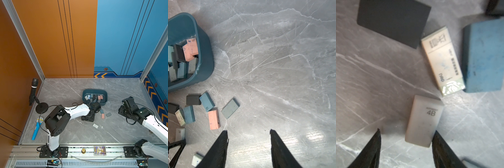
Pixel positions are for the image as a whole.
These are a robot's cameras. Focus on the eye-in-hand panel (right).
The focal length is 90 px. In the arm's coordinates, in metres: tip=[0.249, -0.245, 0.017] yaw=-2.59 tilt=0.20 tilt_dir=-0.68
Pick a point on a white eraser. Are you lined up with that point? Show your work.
White eraser: pixel (424, 122)
Going straight down, the gripper lands at: (407, 135)
Gap right in the image: about 0.014 m
Gap up in the image: about 0.022 m
Image right, in the arm's axes = (cos(yaw), sin(yaw)) = (cos(-2.59), sin(-2.59)) = (-0.852, -0.524)
Image up, in the arm's axes = (-sin(yaw), cos(yaw)) = (0.524, -0.852)
Move = gap right * image right + gap up * image up = 0.014 * (-0.852, -0.524) + 0.022 * (0.524, -0.852) = (0.000, -0.026) m
New position = tip + move = (0.249, -0.245) + (0.000, -0.026) = (0.249, -0.271) m
Length of the move = sqrt(0.000^2 + (-0.026)^2) = 0.026 m
Lined up (within 0.02 m)? 0.026 >= 0.02, so no
